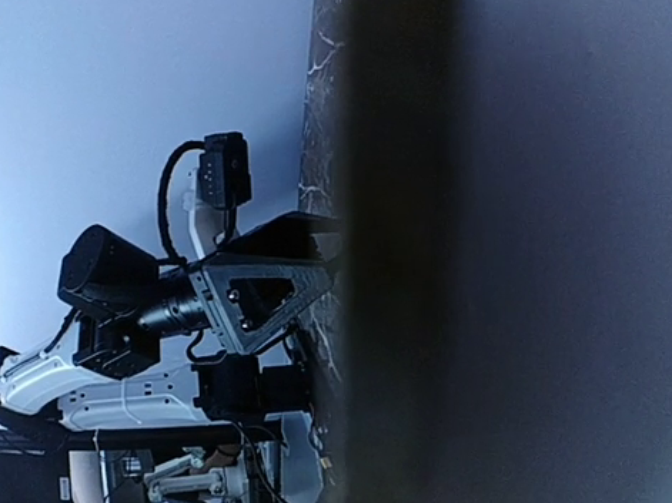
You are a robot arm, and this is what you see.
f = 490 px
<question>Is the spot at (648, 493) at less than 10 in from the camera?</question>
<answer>yes</answer>
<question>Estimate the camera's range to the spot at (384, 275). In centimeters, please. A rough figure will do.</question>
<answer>39 cm.</answer>
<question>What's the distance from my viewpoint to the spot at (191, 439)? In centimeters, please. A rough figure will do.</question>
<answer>I'd say 85 cm.</answer>
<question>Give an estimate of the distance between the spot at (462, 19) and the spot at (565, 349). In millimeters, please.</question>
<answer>It's about 194 mm.</answer>
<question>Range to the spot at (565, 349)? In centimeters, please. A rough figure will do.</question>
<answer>Looks like 20 cm.</answer>
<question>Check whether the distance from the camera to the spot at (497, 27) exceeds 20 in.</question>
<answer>no</answer>
